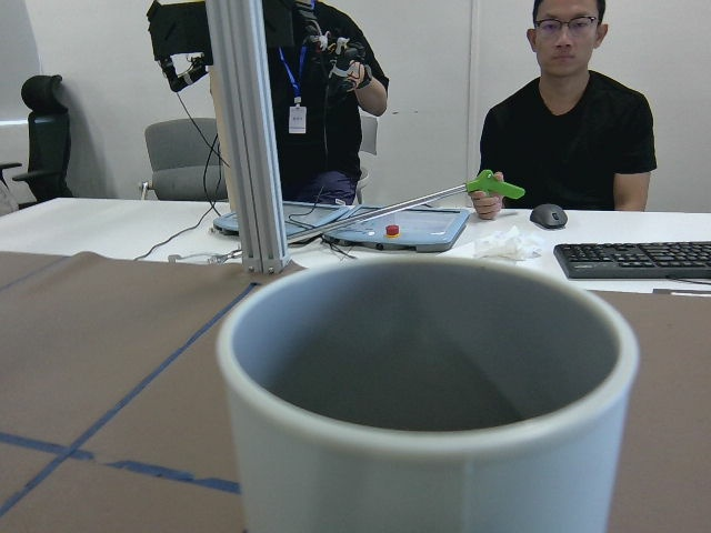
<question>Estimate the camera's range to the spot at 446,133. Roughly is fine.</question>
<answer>Its depth is about 2.5 m.</answer>
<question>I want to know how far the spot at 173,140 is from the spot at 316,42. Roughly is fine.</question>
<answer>It's about 1.6 m.</answer>
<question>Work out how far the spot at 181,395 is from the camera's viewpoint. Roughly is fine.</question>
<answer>0.5 m.</answer>
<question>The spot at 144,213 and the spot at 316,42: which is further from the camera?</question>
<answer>The spot at 144,213 lies farther out.</answer>
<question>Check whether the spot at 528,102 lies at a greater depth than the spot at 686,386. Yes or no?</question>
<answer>Yes</answer>
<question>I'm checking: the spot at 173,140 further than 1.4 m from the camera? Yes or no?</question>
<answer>Yes</answer>
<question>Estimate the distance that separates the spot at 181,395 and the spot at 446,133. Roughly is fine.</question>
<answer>approx 2.2 m</answer>
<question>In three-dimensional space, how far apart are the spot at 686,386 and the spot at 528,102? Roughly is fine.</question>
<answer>Somewhere around 1.2 m.</answer>
